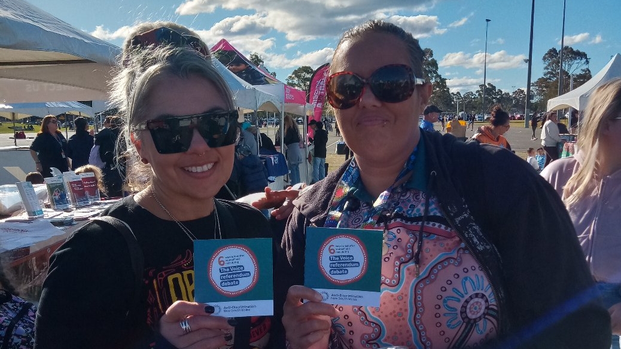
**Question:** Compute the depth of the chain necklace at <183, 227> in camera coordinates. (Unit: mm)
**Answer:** Approx. 757 mm

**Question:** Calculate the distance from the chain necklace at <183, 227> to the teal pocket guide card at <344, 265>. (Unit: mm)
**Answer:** Approx. 254 mm

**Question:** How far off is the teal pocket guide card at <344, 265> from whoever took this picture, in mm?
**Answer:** Approx. 675 mm

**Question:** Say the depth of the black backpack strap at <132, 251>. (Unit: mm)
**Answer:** Approx. 673 mm

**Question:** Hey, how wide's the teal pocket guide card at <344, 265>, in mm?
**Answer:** Approx. 118 mm

